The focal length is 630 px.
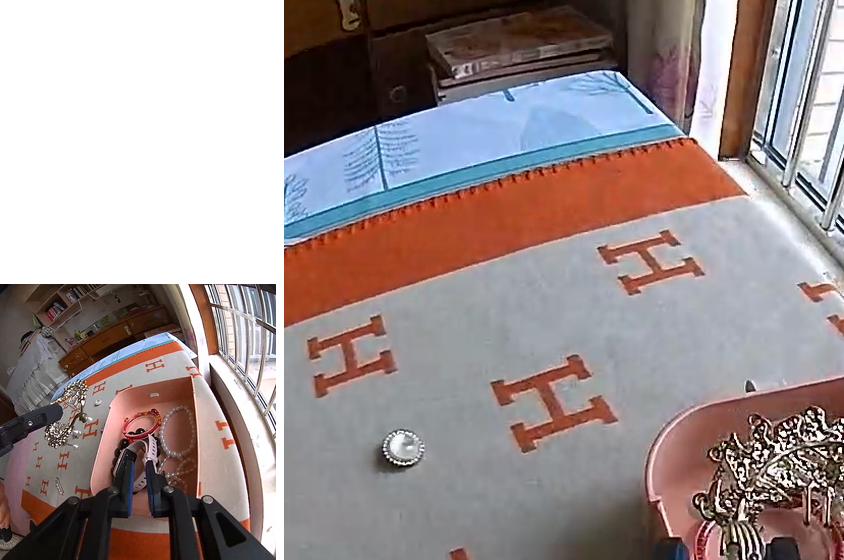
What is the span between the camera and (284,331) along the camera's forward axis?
343 mm

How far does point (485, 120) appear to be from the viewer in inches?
19.62

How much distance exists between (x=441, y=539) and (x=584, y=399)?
0.305 ft

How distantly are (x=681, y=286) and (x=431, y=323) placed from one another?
13.7cm

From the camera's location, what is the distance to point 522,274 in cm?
35.6

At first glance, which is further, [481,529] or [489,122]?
[489,122]

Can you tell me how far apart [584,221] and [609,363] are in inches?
4.45

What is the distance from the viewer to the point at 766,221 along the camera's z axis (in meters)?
0.379

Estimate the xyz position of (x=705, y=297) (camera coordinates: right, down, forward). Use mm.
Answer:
(76, 9, 332)

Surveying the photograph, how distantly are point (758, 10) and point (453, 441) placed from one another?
85.0cm

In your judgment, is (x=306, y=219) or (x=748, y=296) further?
(x=306, y=219)

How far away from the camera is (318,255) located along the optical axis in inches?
15.25

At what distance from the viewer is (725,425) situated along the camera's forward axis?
0.231 meters

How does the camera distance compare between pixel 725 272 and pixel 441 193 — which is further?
pixel 441 193

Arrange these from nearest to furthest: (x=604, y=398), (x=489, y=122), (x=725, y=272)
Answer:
(x=604, y=398) < (x=725, y=272) < (x=489, y=122)

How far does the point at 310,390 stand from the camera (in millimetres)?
310

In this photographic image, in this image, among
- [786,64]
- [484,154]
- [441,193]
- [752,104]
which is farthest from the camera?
[752,104]

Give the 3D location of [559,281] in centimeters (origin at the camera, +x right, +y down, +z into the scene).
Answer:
(-0.3, 0.1, 35.0)

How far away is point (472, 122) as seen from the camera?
1.644 ft

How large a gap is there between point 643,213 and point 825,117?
633 mm

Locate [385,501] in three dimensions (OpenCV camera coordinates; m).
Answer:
(-0.083, 0.093, 0.259)

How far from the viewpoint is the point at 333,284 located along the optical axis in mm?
366

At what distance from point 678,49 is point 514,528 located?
632mm
